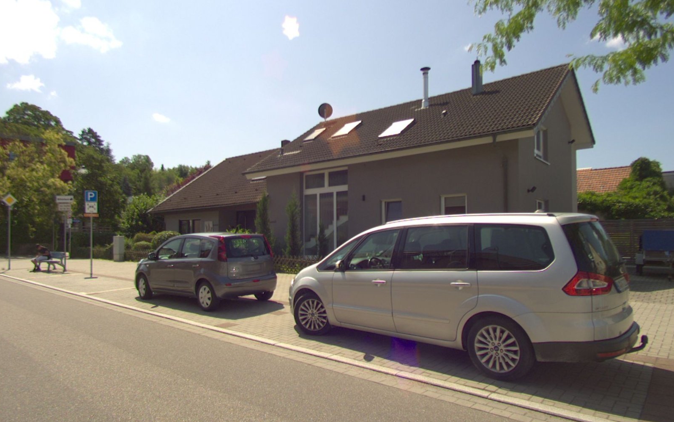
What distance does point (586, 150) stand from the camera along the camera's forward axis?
74.2 ft

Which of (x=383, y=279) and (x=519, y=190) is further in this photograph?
(x=519, y=190)

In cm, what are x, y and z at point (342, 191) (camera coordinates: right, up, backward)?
(21, 86, -1892)

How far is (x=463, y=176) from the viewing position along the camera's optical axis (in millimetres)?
15211

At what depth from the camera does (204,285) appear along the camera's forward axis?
8.32m

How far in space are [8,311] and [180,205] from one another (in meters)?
19.1

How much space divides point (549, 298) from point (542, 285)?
0.12 meters

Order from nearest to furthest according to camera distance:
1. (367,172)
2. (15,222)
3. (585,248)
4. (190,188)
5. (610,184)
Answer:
(585,248) → (367,172) → (190,188) → (15,222) → (610,184)

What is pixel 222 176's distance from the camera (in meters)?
30.5

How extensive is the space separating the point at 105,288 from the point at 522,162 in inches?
550

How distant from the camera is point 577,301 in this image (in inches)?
153

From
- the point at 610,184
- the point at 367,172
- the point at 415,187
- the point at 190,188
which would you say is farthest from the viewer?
the point at 610,184

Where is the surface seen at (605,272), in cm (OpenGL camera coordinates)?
(248, -56, -398)

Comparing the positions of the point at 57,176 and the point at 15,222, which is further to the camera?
the point at 57,176

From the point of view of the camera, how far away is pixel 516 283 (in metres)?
4.24

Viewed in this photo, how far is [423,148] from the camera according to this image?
49.8 feet

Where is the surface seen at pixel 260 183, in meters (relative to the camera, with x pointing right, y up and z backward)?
(-4.58, 1.60, -24.88)

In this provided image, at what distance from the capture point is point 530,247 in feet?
14.1

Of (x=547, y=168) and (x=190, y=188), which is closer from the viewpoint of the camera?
(x=547, y=168)

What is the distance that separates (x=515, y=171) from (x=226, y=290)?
10447 millimetres

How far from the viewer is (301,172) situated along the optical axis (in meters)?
19.2

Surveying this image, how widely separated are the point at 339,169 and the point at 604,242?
15002mm

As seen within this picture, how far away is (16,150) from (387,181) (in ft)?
121
